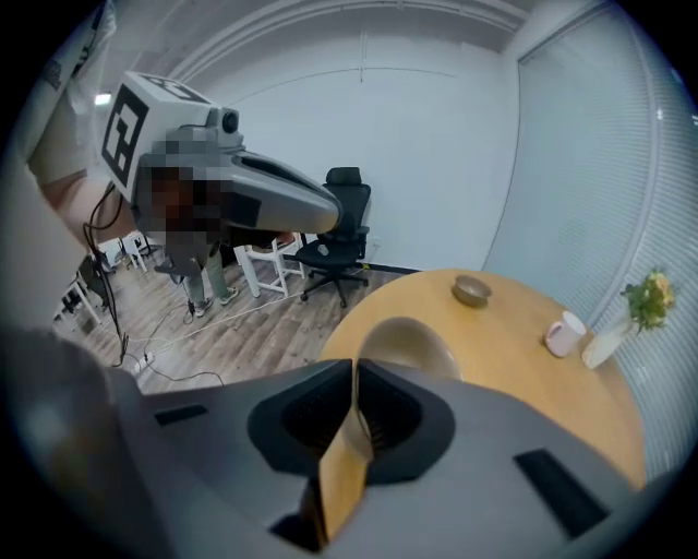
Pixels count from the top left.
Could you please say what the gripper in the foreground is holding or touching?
It appears to be holding a pale bowl by its rim.
What's the range from the camera to the point at (326, 143)? Round it.
About 133cm.
how far away is the spot at pixel (339, 234) from the camera in this shot
Round it.
Looks like 156cm.
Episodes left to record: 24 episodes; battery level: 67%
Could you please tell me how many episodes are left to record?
24 episodes.
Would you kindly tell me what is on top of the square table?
The table is actually rounded, not square; it has bowls, a mug and a vase of flowers on it.
How far away from the viewer does the point at (354, 293) sit? Round it.
Approximately 163cm.
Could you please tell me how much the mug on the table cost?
Sorry, the photo can't tell me that.
